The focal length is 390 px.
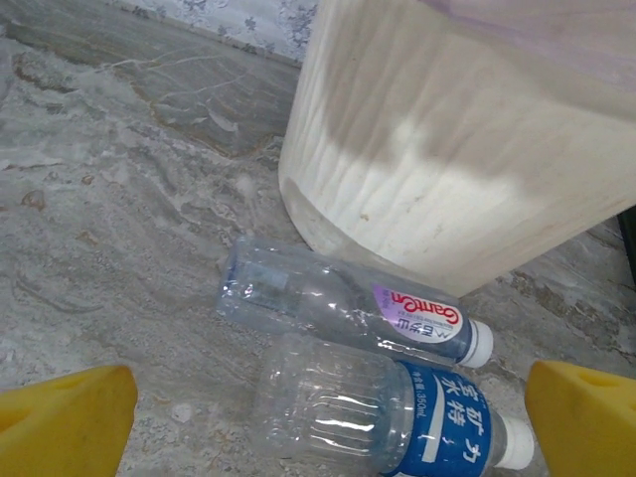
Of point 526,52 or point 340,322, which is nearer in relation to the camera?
point 526,52

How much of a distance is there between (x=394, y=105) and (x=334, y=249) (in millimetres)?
122

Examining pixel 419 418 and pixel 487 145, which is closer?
pixel 487 145

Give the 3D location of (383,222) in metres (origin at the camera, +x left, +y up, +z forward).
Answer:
(-0.036, 0.010, 0.232)

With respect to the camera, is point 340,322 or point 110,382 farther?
point 340,322

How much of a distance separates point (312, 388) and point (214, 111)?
0.259m

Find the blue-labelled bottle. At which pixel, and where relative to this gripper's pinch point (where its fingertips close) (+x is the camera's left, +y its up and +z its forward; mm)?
(388, 411), offset (-31, -51, 101)

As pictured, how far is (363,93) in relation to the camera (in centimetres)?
19.1

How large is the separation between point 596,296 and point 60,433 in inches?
17.80

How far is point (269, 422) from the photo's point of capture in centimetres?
18.1

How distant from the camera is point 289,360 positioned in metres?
0.194

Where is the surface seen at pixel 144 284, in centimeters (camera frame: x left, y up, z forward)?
(11.3, -2.9, 24.6)

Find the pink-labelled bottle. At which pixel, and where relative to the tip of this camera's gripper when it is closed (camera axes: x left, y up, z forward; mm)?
(338,303), offset (-8, -3, 137)

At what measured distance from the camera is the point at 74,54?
0.326 metres

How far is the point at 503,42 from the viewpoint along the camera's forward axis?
131 millimetres

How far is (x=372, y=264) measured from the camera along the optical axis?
0.263 m

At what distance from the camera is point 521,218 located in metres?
0.191

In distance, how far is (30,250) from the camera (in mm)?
234

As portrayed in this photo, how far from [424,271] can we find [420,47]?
0.144m
